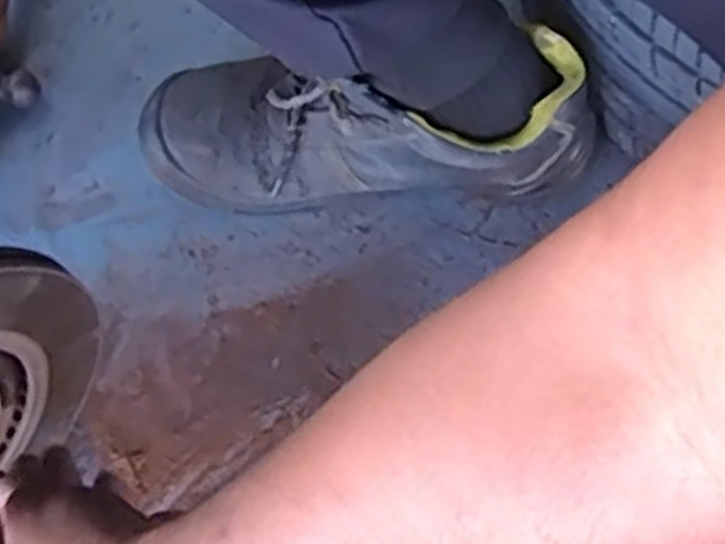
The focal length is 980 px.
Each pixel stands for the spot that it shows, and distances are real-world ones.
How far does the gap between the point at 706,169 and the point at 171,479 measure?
1.490 feet

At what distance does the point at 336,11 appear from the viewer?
47.9 centimetres

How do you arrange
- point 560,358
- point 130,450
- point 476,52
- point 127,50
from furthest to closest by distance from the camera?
point 127,50 → point 130,450 → point 476,52 → point 560,358

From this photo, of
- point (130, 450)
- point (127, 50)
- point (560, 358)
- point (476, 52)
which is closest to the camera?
point (560, 358)

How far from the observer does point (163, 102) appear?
624 mm

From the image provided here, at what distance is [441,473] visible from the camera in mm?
263

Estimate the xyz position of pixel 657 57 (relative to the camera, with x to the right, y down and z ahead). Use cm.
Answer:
(16.4, -12.0, 54.3)

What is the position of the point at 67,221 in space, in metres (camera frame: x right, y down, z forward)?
(-0.198, -0.034, 0.655)

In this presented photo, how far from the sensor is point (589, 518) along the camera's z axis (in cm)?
23.9

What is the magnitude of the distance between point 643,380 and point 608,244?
3.5cm

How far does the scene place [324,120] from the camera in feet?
1.909

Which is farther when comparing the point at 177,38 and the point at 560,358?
the point at 177,38

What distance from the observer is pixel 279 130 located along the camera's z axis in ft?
1.953

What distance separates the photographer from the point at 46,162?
676mm

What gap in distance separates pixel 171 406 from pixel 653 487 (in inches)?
16.47

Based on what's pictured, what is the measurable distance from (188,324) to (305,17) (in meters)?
0.226

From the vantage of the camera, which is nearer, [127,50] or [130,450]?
[130,450]

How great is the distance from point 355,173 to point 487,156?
3.27 inches

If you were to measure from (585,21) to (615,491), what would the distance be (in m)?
0.404

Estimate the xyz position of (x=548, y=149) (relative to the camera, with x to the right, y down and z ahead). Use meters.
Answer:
(0.110, -0.073, 0.580)

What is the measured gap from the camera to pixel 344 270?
0.637 m

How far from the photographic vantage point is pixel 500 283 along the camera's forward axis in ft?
0.916

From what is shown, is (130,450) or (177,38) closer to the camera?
(130,450)
